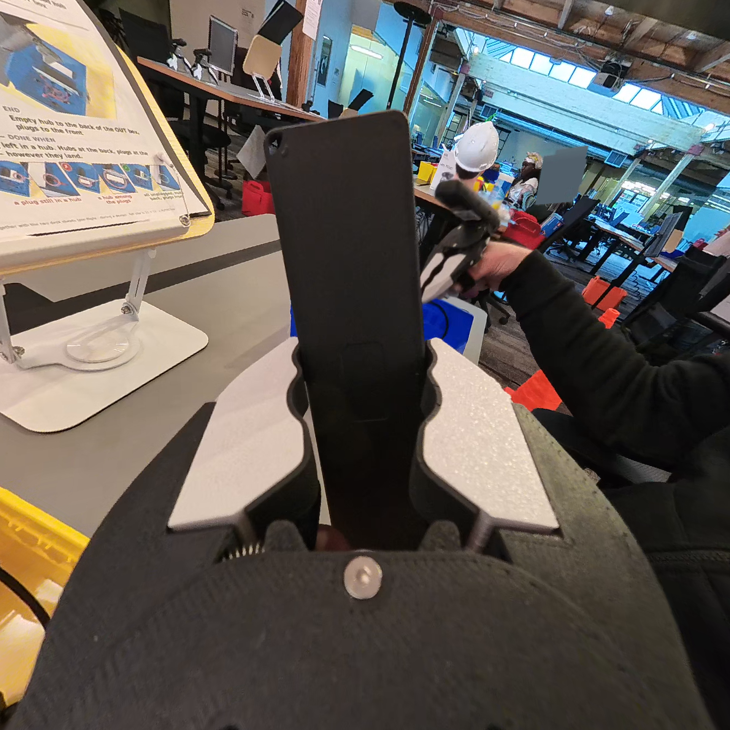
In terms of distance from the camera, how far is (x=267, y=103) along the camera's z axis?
215.3 centimetres

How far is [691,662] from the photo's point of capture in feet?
0.685

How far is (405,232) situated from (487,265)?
422mm

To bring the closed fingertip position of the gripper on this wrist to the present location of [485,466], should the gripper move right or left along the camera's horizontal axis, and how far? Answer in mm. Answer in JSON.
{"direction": "right", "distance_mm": 28}

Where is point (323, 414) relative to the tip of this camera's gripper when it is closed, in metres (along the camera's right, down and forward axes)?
(-0.017, 0.030, -0.022)

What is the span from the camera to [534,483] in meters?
0.068

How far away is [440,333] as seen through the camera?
0.615 m

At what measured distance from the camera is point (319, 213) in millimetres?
99

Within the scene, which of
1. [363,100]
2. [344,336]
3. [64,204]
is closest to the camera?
[344,336]

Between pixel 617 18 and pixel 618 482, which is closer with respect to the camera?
pixel 618 482

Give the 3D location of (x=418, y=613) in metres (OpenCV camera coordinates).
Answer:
(0.008, 0.037, 0.045)

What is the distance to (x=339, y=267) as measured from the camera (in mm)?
104

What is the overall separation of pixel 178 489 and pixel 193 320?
0.509 meters

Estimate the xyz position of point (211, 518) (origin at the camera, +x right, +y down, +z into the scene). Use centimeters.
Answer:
(-3.1, 3.1, 6.1)

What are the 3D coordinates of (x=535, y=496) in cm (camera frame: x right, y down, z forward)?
(3.6, 2.8, 6.5)

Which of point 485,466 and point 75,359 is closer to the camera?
point 485,466

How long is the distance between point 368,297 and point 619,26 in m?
7.628

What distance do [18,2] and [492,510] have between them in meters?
0.557

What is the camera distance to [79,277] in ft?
1.645

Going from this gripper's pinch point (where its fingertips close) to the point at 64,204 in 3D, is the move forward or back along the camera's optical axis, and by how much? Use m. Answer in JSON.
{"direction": "forward", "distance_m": 0.139}

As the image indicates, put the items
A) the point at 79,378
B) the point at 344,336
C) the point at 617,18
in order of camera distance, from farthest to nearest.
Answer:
the point at 617,18, the point at 79,378, the point at 344,336

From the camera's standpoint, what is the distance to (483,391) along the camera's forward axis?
0.310 ft

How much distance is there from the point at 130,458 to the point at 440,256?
48.7 cm

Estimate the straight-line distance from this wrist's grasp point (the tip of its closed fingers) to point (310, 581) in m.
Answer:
0.105

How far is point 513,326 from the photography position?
2714 millimetres

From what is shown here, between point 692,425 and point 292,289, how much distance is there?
48.9 cm

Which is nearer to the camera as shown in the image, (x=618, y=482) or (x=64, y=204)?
(x=64, y=204)
